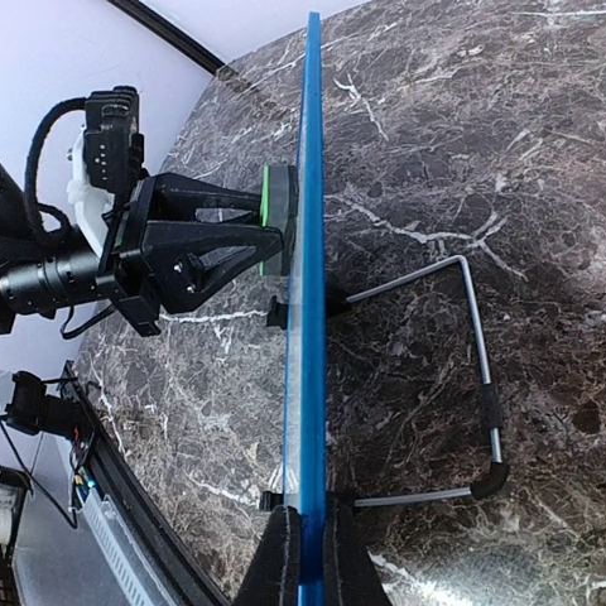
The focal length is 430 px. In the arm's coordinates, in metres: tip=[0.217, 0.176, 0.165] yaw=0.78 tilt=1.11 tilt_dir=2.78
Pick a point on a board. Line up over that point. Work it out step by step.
Board: pixel (304, 398)
Spot straight below the gripper: (502, 509)
Error right in the image ~ 0.006 m (measured in the arm's xy plane; from this camera angle, the point appears left of the landing spot)
Error up in the image ~ 0.029 m
Image right, in the arm's axes = (cos(yaw), sin(yaw)) = (cos(0.78), sin(0.78)) = (0.711, 0.703)
Image up, in the arm's axes = (-sin(yaw), cos(yaw)) = (-0.703, 0.711)
Move = error right * image right + error up * image up = 0.006 * (0.711, 0.703) + 0.029 * (-0.703, 0.711) = (-0.016, 0.025) m
Goal = tip + move = (0.217, 0.176) + (-0.016, 0.025) = (0.201, 0.201) m
Distance to move = sqrt((-0.016)**2 + 0.025**2) = 0.030 m
Lined up to begin with (within 0.02 m)? 0.030 >= 0.02, so no
